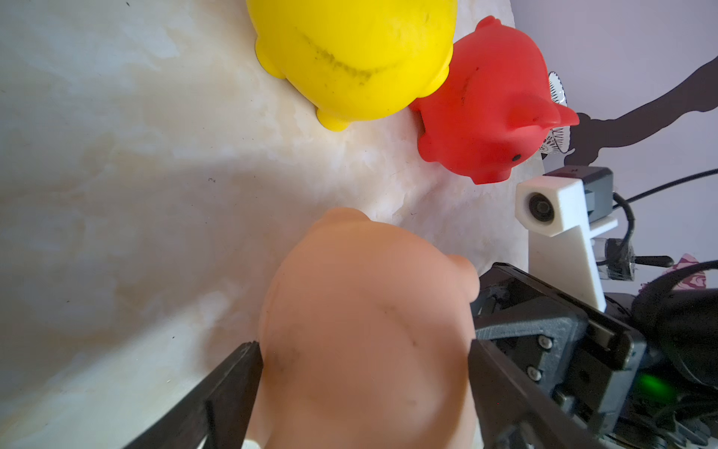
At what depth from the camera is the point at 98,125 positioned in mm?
111

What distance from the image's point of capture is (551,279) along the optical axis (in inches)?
7.36

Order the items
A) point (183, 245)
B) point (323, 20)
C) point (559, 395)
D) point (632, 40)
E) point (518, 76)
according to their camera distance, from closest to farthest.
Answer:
1. point (323, 20)
2. point (183, 245)
3. point (559, 395)
4. point (518, 76)
5. point (632, 40)

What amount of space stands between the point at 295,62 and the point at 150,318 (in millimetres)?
135

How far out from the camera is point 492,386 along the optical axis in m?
0.079

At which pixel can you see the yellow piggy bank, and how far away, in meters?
[350, 54], 0.115 meters

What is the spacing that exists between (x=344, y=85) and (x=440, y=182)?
179 mm

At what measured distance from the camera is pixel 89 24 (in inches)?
4.38

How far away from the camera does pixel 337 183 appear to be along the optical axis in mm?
189

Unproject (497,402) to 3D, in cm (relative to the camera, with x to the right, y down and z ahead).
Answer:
(4.2, 5.4, 7.7)

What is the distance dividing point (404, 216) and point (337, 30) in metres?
0.156

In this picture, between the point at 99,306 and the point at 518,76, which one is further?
the point at 518,76

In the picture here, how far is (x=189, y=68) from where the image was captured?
134 millimetres

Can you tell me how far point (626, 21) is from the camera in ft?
1.354

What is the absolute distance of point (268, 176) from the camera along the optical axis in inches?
6.17

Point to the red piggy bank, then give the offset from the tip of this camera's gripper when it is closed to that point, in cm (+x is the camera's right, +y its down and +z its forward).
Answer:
[485, 109], offset (9.3, -12.5, 9.3)

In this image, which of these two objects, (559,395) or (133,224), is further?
(559,395)

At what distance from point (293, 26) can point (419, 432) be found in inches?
6.12

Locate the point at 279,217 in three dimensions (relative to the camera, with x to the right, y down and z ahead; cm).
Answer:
(-5.2, 0.1, 15.9)
